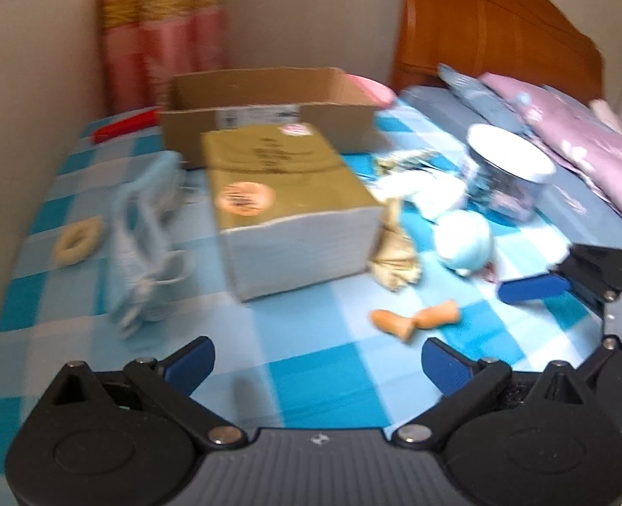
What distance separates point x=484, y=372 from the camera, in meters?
0.081 m.
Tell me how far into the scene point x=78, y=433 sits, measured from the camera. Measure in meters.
0.048 m.
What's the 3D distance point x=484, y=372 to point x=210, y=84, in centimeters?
41.9 cm.
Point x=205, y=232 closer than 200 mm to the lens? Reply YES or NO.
NO.
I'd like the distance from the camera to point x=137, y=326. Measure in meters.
0.177 m.
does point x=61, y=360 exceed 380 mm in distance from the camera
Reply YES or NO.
NO.
